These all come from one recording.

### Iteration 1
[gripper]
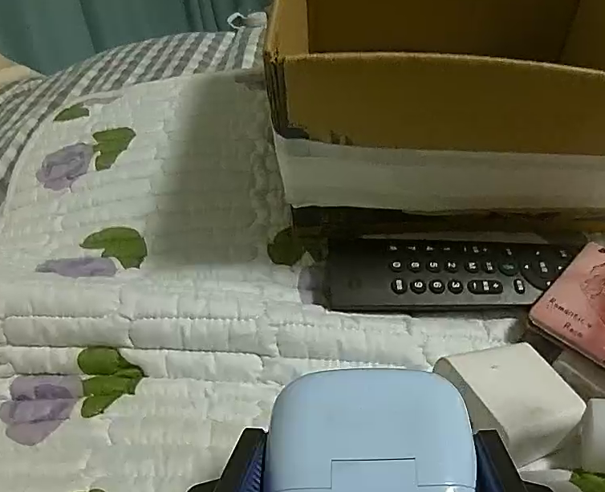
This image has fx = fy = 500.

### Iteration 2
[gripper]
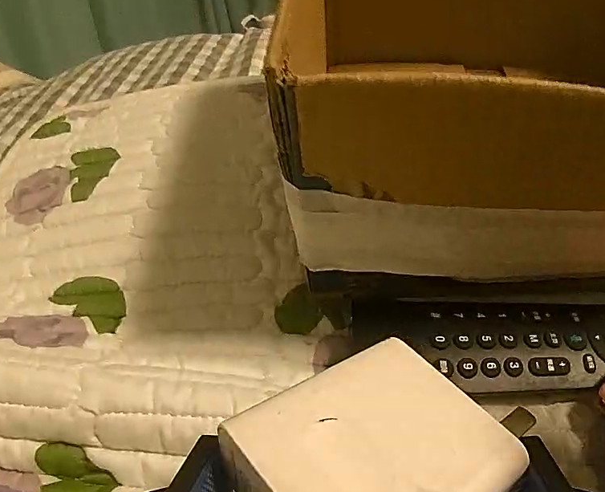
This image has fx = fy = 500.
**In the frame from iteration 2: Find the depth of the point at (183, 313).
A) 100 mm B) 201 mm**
B

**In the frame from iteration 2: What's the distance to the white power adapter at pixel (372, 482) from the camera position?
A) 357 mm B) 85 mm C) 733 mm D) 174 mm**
B

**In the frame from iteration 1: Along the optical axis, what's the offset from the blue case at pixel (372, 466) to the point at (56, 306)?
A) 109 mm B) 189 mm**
A

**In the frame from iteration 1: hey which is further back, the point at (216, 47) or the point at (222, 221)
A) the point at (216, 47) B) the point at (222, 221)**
A

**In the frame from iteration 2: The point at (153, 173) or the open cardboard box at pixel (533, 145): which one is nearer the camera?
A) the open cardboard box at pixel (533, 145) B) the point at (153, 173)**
A

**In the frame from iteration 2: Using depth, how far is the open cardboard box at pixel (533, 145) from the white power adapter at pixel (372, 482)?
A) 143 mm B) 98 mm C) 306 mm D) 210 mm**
B

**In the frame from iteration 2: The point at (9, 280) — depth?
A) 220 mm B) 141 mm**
A

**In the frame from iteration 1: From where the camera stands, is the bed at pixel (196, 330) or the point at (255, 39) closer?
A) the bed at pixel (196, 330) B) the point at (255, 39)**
A

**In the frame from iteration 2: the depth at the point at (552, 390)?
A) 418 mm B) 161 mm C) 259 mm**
B

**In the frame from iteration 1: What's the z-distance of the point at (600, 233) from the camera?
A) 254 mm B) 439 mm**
A

